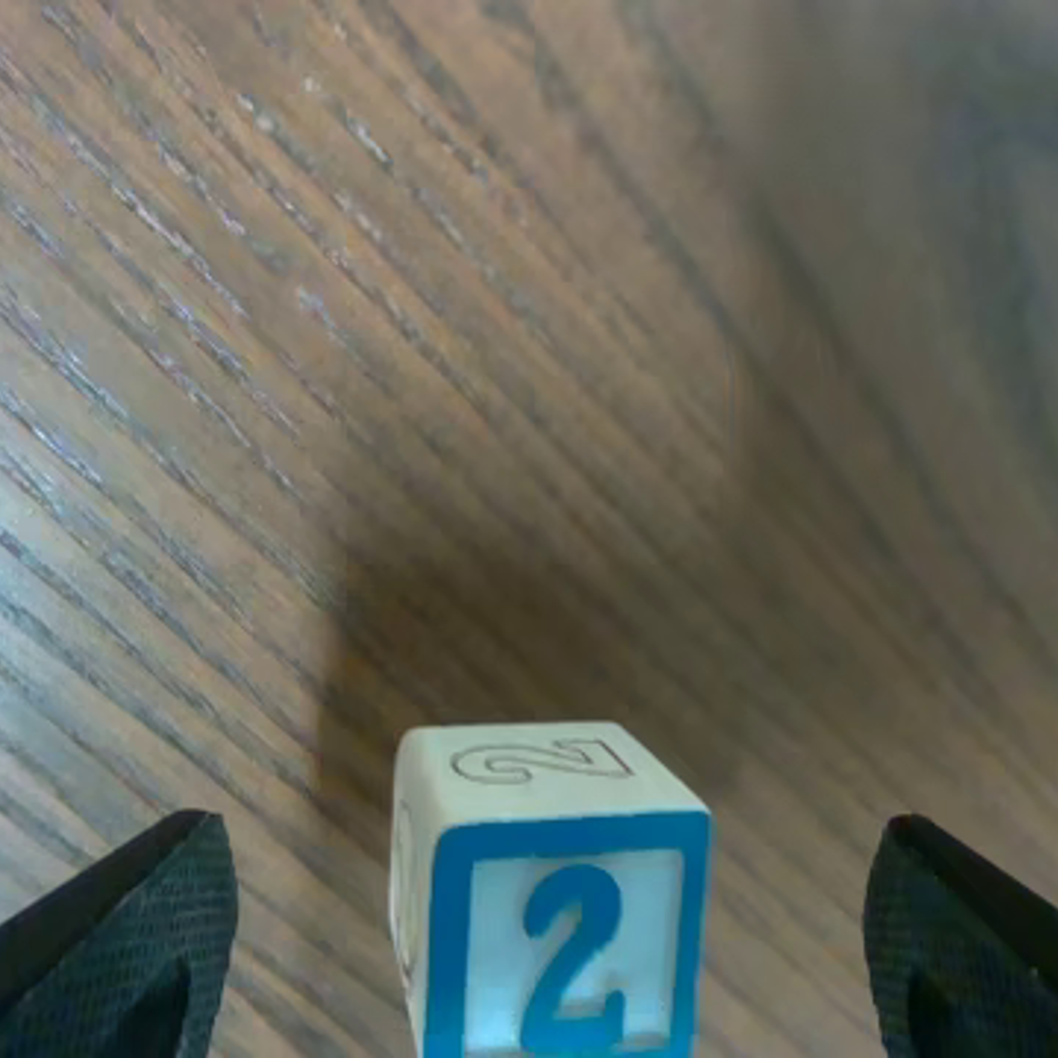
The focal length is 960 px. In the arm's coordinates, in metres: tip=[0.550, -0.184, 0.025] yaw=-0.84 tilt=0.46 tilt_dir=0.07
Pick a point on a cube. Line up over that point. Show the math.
Cube: pixel (551, 833)
Going straight down, the gripper lands at: (532, 867)
Error right in the picture ~ 0.001 m
Error up in the picture ~ 0.003 m
Picture right, in the arm's axes = (cos(yaw), sin(yaw)) = (cos(-0.84), sin(-0.84)) = (0.667, -0.745)
Picture up, in the arm's axes = (-sin(yaw), cos(yaw)) = (0.745, 0.667)
Move = error right * picture right + error up * picture up = 0.001 * (0.667, -0.745) + 0.003 * (0.745, 0.667) = (0.003, 0.001) m
Goal = tip + move = (0.550, -0.184) + (0.003, 0.001) = (0.553, -0.183) m
Distance to move = sqrt(0.003**2 + 0.001**2) = 0.003 m
Lined up already (within 0.02 m)? 0.003 < 0.02, so yes
